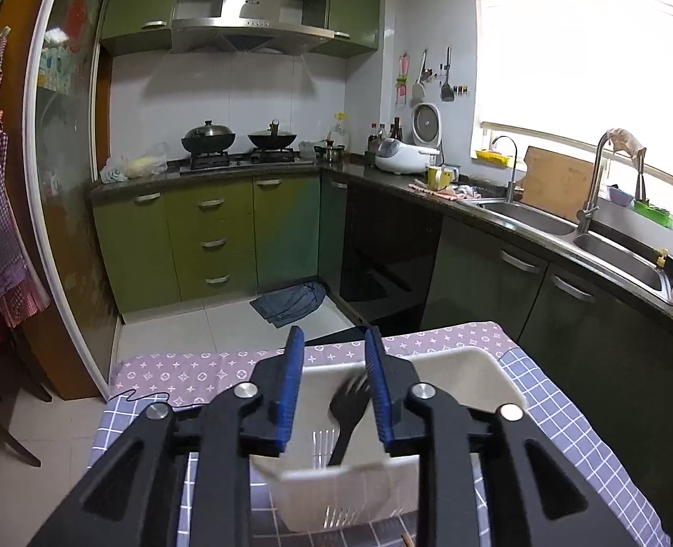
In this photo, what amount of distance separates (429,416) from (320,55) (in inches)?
94.23

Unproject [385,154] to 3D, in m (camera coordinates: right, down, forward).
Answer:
(0.254, -0.612, 1.411)

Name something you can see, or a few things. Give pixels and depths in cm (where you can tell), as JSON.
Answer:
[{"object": "purple patterned cloth", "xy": [184, 371], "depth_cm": 33.0}, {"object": "sink", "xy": [620, 257]}, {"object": "black fork", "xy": [347, 416]}, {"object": "white bin", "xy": [473, 371], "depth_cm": 16.8}]

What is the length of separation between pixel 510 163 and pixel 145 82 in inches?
85.43

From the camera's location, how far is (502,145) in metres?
1.206

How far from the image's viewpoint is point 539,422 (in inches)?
10.53

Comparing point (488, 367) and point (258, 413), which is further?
point (488, 367)

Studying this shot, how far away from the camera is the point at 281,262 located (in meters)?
1.765

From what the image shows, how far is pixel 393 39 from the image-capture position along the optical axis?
1510mm

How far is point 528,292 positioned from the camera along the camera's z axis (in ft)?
2.298

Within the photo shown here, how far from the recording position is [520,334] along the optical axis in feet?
2.422

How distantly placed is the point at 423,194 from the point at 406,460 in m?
1.027

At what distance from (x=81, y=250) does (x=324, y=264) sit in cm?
138.5

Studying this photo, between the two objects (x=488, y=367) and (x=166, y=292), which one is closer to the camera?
(x=488, y=367)

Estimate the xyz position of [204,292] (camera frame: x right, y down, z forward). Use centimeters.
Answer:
(-76.9, 11.8, 159.1)

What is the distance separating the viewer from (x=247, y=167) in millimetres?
1432

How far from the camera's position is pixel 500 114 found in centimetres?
115.4

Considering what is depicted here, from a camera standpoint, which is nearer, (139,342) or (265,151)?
(139,342)
